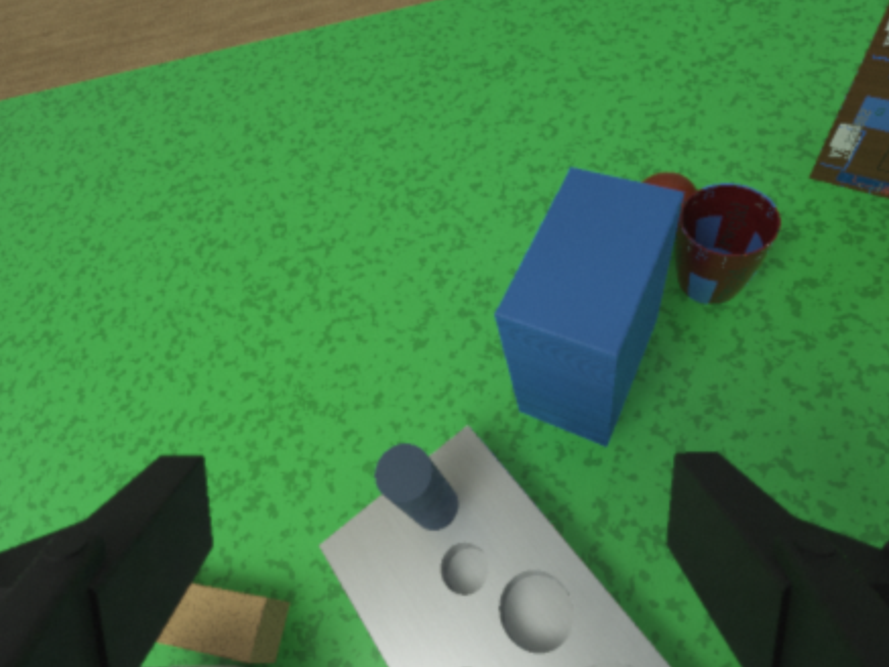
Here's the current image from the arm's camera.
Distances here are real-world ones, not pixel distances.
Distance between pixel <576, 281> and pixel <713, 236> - 16 cm
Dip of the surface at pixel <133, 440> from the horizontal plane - 0 degrees
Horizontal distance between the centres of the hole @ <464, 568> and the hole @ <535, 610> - 4 cm
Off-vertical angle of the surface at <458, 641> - 90 degrees
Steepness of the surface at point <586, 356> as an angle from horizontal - 89 degrees
